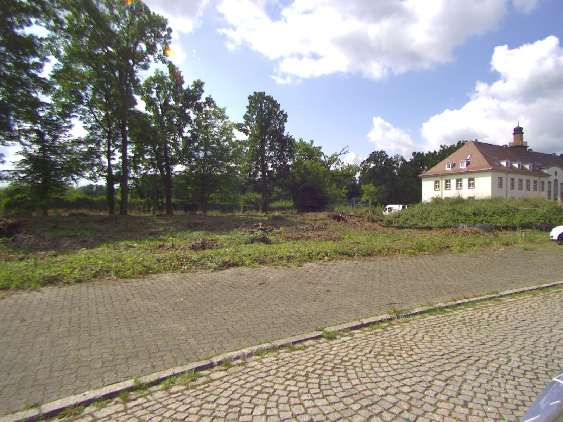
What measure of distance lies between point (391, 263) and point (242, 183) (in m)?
53.8

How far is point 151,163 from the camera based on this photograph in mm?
45770

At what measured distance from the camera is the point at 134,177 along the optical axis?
1703 inches

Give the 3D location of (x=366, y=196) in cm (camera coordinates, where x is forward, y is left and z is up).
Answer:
(4688, -1141, 184)

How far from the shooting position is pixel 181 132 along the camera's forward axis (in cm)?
5465

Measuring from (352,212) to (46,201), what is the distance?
3664 centimetres

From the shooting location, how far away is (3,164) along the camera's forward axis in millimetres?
32248

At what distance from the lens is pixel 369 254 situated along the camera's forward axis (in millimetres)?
11393

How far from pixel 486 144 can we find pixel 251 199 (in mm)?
54674

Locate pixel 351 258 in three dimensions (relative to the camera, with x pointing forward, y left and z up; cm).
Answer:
(1076, -216, -140)

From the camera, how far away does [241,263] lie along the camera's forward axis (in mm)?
9196

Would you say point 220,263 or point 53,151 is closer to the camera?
point 220,263

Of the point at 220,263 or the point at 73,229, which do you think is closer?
the point at 220,263

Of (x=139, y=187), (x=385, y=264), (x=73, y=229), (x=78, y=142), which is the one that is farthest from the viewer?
(x=139, y=187)

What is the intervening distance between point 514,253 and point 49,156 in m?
38.3

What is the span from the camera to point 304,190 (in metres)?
64.4

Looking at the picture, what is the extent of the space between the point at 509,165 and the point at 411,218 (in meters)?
49.7

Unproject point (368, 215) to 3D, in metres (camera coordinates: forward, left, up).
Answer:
(42.08, -10.56, -0.54)

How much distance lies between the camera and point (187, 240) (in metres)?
14.1

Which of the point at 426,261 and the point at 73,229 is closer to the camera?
the point at 426,261

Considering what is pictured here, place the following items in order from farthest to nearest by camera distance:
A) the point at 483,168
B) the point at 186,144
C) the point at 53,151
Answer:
the point at 483,168
the point at 186,144
the point at 53,151

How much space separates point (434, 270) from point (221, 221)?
24759mm

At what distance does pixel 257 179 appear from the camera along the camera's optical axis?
6449 cm
